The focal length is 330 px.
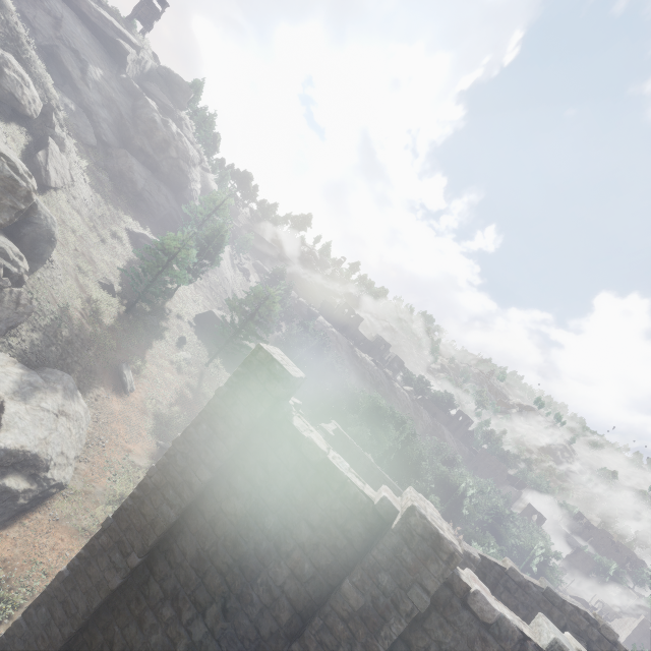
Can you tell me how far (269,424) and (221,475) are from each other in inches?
68.8

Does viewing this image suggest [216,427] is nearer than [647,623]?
Yes

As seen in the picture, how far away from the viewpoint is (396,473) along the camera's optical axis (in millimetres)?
49562

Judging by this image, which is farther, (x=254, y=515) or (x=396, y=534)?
(x=254, y=515)

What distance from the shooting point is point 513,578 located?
14.0m

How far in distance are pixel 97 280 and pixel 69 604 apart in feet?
84.5

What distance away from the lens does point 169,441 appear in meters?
22.7

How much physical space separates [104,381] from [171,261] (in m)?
11.1

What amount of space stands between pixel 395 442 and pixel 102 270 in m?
39.1

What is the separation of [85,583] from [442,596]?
8.36m

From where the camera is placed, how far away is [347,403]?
158 ft

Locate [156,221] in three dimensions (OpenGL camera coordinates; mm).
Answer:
(-25577, 15745, -49156)

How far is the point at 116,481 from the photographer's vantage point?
17438 millimetres

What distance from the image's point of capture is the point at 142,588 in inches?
315

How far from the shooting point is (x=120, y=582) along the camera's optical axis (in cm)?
777

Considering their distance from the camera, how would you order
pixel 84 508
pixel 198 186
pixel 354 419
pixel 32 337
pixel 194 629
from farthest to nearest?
pixel 198 186, pixel 354 419, pixel 32 337, pixel 84 508, pixel 194 629

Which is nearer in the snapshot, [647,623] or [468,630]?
[468,630]

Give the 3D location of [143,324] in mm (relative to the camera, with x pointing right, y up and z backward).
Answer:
(-16900, 47, -30297)

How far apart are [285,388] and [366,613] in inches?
189

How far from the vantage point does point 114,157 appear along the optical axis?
44.9 m

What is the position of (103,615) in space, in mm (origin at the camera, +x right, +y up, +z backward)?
(-5521, -7214, -8086)

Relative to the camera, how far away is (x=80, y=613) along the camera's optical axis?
781 cm

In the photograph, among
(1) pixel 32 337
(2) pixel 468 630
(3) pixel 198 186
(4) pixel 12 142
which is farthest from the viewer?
(3) pixel 198 186
